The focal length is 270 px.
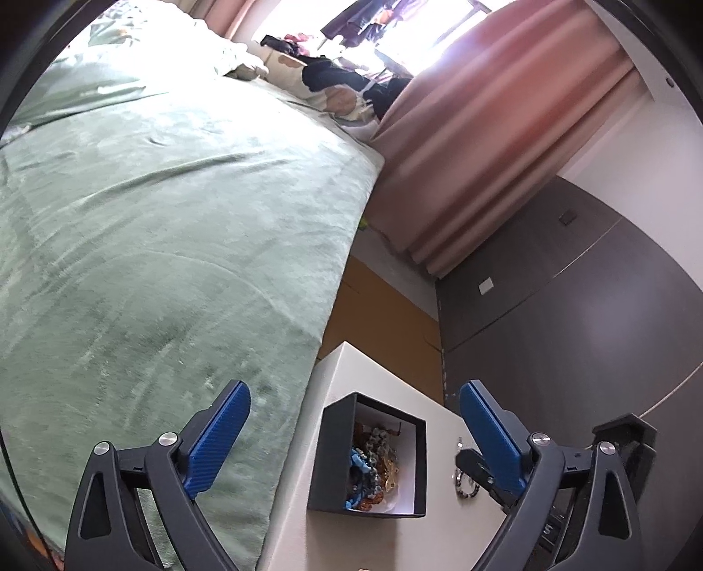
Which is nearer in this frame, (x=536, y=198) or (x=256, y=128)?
(x=256, y=128)

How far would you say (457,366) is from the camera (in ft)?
3.864

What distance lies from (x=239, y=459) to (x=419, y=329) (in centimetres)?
122.3

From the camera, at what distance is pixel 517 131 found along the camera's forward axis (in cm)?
101.1

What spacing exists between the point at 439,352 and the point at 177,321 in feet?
4.204

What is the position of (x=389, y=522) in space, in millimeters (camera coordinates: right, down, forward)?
(39, 240, 227)

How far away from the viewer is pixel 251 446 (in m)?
0.203

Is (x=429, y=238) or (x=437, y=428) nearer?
(x=437, y=428)

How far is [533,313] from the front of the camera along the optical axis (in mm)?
943

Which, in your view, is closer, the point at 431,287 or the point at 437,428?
the point at 437,428

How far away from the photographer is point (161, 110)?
397 mm

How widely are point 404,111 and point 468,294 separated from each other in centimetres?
104.7

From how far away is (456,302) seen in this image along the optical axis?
57.79 inches

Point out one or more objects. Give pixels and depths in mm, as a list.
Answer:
- box (327,457): 214 mm

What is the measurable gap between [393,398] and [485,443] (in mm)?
279

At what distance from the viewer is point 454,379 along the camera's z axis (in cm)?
114.1

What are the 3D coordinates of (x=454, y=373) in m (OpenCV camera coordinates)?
(0.467, 0.315, 1.162)

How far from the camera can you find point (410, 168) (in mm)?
1312
